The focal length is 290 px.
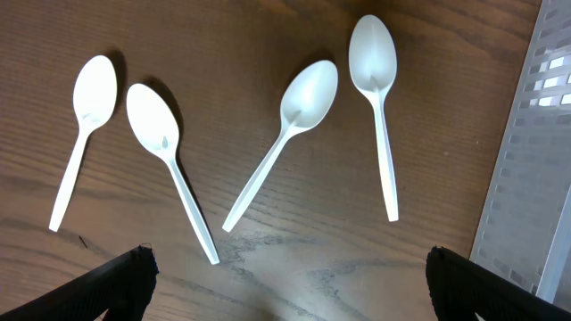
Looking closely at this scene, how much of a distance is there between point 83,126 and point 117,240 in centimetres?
10.6

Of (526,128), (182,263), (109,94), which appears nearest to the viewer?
(526,128)

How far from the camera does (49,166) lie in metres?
0.260

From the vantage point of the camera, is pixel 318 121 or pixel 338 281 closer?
pixel 318 121

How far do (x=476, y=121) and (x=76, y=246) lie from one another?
1.223 ft

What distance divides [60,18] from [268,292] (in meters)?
0.300

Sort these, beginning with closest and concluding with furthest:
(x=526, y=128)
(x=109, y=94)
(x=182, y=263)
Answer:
(x=526, y=128)
(x=109, y=94)
(x=182, y=263)

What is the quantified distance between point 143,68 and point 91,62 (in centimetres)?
3.8

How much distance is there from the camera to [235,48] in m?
0.241

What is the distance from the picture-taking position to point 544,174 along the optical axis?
0.188 metres

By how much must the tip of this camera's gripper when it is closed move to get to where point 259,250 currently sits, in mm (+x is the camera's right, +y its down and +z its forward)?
(-24, 46, 164)

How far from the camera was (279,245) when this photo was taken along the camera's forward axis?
0.258 meters

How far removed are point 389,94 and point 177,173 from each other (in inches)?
7.58

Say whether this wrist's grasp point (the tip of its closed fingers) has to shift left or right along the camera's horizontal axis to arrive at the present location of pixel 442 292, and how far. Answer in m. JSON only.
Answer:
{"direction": "right", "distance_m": 0.048}

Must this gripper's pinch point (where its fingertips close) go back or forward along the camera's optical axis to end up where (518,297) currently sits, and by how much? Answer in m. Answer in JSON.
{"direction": "back", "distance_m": 0.034}

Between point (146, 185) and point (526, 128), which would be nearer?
point (526, 128)

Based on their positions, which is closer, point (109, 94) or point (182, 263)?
point (109, 94)

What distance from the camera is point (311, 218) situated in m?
0.254

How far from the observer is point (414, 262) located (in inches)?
10.01

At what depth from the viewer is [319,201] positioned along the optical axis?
9.92 inches

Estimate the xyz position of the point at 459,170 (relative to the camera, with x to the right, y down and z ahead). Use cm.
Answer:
(14.5, 0.8, 24.4)

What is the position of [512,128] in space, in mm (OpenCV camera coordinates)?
(180, -26, 229)

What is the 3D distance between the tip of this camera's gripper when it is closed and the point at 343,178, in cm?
16.2

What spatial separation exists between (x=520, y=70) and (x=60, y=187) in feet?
1.344

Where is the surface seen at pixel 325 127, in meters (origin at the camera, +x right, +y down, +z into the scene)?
(0.032, -0.028, 0.245)

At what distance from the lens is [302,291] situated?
262 millimetres

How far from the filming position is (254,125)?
0.812ft
